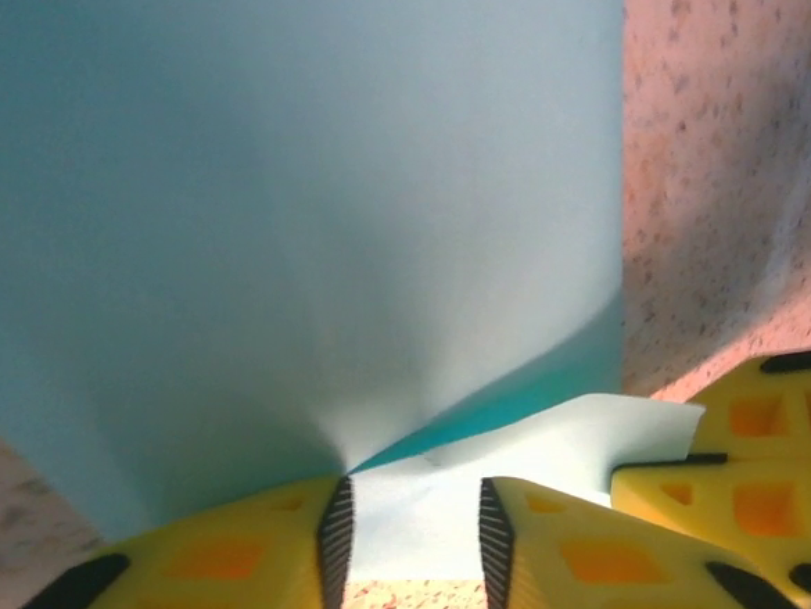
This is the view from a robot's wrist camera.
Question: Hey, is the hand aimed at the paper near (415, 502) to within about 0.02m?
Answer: yes

